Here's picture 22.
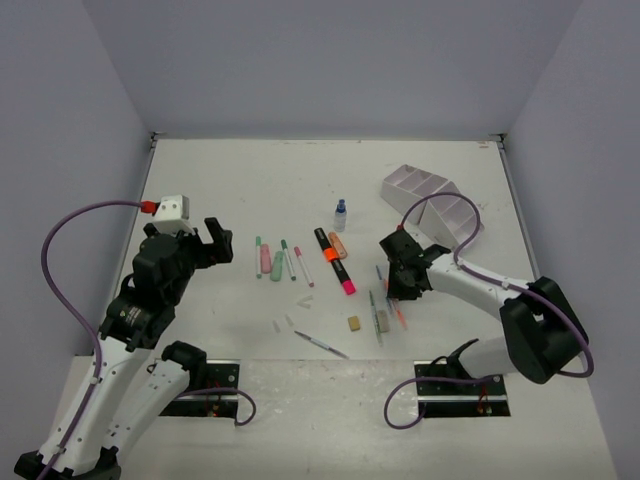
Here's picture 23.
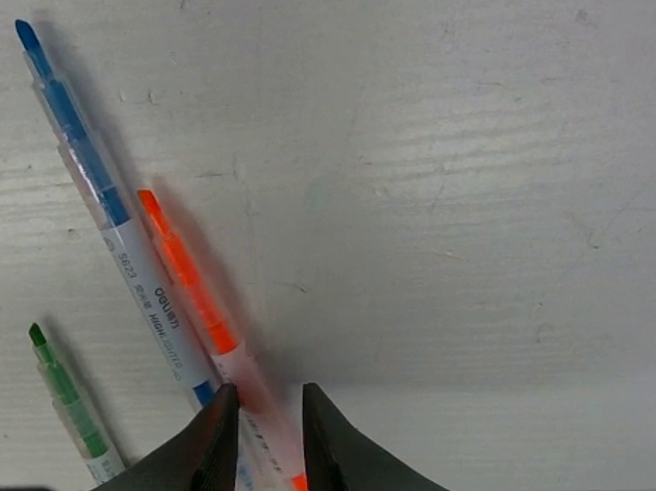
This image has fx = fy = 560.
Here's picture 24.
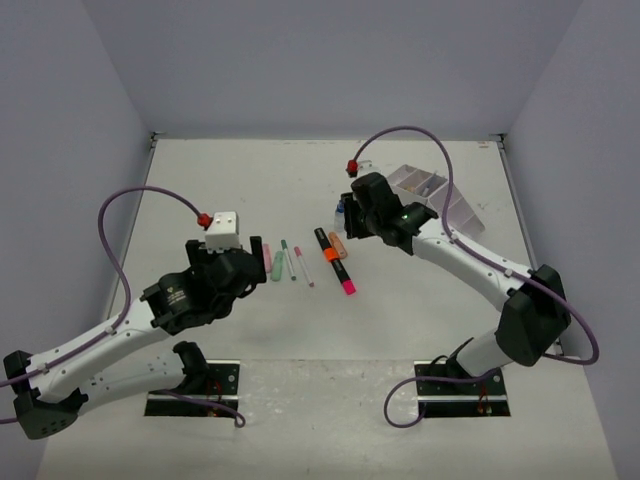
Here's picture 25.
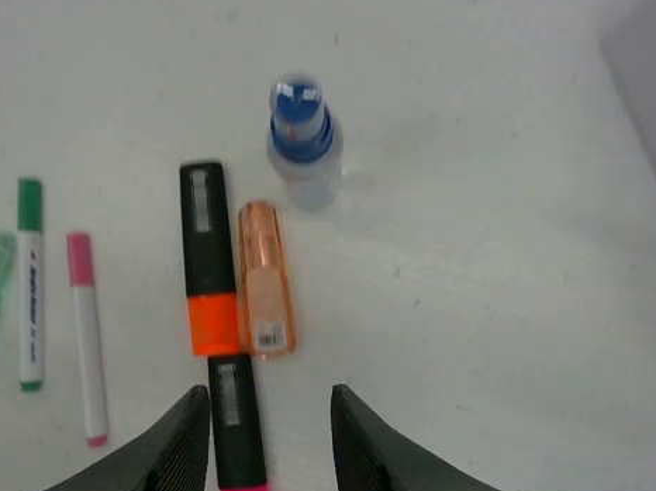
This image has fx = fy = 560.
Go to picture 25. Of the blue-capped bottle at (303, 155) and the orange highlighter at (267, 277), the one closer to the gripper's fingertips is the blue-capped bottle.
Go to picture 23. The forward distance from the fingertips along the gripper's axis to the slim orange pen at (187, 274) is 1.6 cm.
